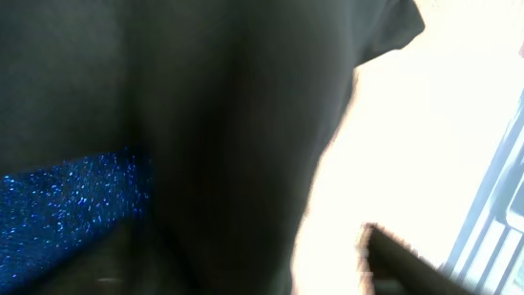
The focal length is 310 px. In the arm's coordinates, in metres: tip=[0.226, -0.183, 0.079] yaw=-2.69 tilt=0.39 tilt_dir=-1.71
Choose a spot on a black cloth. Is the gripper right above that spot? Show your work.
Black cloth: pixel (183, 52)
Spot straight below the gripper: (211, 162)
Offset right in the picture ≈ -0.018 m
Offset up in the picture ≈ 0.054 m
Picture right, in the arm's axes = (cos(yaw), sin(yaw)) = (cos(-2.69), sin(-2.69)) = (-0.900, -0.436)
Picture up, in the arm's axes = (-sin(yaw), cos(yaw)) = (0.436, -0.900)
Move = offset right * picture right + offset up * picture up = -0.018 * (-0.900, -0.436) + 0.054 * (0.436, -0.900) = (0.040, -0.041) m
Goal = tip + move = (0.226, -0.183) + (0.040, -0.041) = (0.266, -0.224) m
Length of the move = sqrt(0.040^2 + (-0.041)^2) = 0.057 m
Lined up (within 0.02 m)? 0.057 >= 0.02, so no
